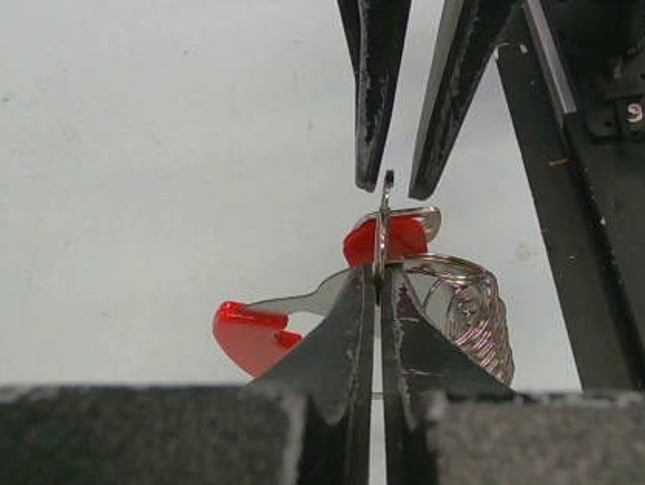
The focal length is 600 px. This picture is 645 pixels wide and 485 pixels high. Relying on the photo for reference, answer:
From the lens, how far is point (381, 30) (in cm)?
12.8

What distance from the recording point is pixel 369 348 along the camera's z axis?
10.0 centimetres

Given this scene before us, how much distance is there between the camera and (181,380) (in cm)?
42.8

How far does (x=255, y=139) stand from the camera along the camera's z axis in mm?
513

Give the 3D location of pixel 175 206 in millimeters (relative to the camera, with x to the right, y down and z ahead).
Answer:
(-117, -30, 499)

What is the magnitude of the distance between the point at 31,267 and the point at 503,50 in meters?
0.432

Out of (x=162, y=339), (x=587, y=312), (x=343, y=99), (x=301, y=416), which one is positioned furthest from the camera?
(x=343, y=99)

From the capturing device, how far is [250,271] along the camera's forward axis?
17.94 inches

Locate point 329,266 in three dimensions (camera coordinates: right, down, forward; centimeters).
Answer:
(0.6, 1.7, 44.2)

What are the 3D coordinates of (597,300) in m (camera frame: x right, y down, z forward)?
(0.185, 0.039, 0.390)

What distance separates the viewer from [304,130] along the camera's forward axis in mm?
507

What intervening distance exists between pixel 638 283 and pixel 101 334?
0.378 meters

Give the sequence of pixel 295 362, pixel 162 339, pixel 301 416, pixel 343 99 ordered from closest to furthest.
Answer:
pixel 301 416 < pixel 295 362 < pixel 162 339 < pixel 343 99

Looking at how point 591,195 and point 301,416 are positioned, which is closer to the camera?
point 301,416

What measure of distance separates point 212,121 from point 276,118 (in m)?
0.059

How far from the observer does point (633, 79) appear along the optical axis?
44.2cm

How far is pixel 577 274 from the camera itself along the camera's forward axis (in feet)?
1.322

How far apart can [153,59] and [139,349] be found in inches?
11.39

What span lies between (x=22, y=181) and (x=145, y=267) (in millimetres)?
161

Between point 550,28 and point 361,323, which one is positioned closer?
point 361,323

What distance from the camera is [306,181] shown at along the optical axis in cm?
48.2

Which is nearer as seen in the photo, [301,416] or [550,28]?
[301,416]

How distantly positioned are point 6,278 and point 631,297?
46.6 cm
